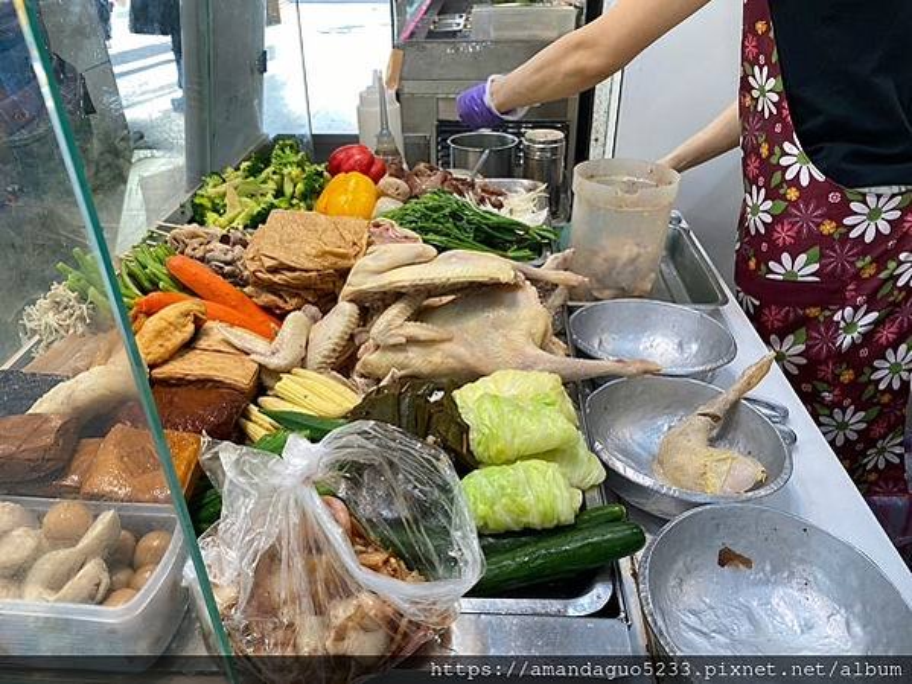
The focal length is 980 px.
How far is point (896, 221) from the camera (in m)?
1.331
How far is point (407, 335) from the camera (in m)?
1.076
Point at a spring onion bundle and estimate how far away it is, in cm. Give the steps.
Position in the image: (471, 227)
Opposite edges: (385, 214), (548, 244)
Span in pixels = sqrt((548 - 385)**2 + (244 - 214)**2) = 166 px
Actual span ~ 24.7 cm
Distance from the camera = focal length * actual span / span in pixels = 980 * 24.7 / 166 = 145.8 cm
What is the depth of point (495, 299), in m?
1.144
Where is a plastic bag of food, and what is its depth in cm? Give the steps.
Position in the image: (340, 546)
Opposite edges: (206, 564), (474, 530)
Span in pixels = sqrt((474 - 206)**2 + (564 - 530)**2) = 270 px
Actual span ~ 22.6 cm
Distance from the camera = focal length * actual span / span in pixels = 980 * 22.6 / 270 = 82.0 cm
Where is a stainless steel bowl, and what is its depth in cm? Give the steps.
Position in the image: (649, 421)
Opposite edges: (586, 424), (790, 462)
Span in pixels = sqrt((790 - 586)**2 + (462 - 424)**2) = 208 px
Actual span ~ 23.2 cm
Distance from the camera = focal length * actual span / span in pixels = 980 * 23.2 / 208 = 109.3 cm
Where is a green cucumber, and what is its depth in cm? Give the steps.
Position in the image: (559, 556)
Opposite edges: (472, 590), (641, 532)
Span in pixels = sqrt((641 - 472)**2 + (590 - 532)**2) = 179 px
Actual span ~ 16.2 cm
Distance from the camera = focal length * actual span / span in pixels = 980 * 16.2 / 179 = 88.7 cm
